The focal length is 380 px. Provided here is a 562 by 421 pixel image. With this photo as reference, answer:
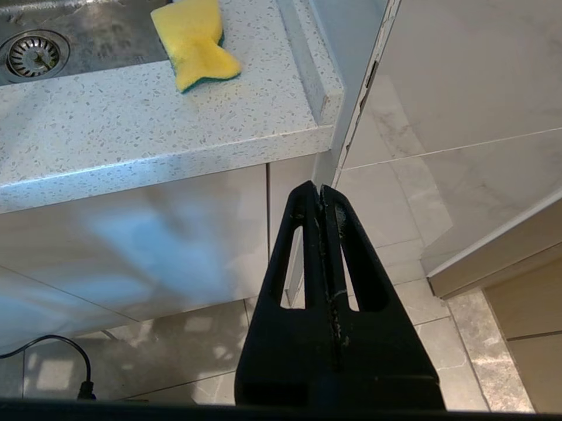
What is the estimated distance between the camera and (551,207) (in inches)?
24.83

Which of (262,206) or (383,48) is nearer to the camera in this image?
(383,48)

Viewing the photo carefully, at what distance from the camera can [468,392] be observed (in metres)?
0.952

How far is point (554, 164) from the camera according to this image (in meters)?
0.489

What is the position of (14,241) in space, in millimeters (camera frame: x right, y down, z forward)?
(-305, 36, 429)

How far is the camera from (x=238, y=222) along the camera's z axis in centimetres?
51.0

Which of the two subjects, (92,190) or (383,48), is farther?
(92,190)

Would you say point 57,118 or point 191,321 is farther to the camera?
point 191,321

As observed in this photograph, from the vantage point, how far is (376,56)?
0.796ft

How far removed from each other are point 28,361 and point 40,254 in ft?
2.301

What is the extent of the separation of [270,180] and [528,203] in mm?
482

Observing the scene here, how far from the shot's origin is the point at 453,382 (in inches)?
37.93

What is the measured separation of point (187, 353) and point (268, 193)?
2.332 feet

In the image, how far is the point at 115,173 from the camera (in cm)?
31.5

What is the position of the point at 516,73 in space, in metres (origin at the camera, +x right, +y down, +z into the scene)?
(0.185, -0.108, 0.293)

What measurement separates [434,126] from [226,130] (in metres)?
0.185

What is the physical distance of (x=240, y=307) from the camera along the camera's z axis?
1037 mm
